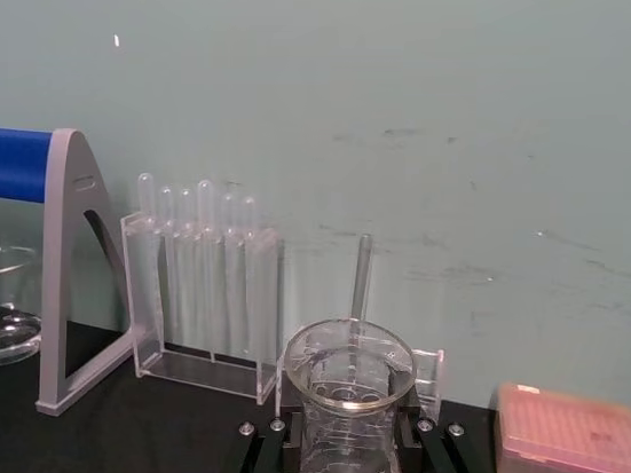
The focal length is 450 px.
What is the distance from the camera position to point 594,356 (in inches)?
16.82

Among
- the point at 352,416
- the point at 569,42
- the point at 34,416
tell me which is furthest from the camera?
the point at 34,416

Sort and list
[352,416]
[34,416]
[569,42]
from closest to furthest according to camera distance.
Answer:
[352,416] < [569,42] < [34,416]

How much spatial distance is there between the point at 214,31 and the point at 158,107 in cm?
10.3

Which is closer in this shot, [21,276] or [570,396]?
[570,396]

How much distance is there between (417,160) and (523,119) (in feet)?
0.318

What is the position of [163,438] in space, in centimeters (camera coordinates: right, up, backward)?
(-14.3, -19.0, -42.0)

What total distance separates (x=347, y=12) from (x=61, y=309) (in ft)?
1.267

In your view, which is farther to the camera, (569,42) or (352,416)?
(569,42)

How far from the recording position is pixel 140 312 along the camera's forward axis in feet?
1.620

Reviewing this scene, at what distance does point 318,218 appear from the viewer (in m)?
0.470

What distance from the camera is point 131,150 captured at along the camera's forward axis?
1.695 ft

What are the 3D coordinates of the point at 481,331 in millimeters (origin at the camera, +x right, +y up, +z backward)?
(170, -97, -454)

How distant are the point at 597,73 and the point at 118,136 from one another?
0.477 metres

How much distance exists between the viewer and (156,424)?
43.8 centimetres

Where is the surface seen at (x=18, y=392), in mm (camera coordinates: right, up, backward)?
(-312, -164, -474)

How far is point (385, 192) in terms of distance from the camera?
44.1cm

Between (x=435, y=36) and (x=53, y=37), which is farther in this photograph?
(x=53, y=37)

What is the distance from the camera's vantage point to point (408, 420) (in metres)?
0.141

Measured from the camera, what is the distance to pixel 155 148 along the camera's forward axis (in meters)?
0.506

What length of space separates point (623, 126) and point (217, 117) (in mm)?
374

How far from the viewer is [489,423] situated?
1.493 feet

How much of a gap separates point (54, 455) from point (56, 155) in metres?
0.270
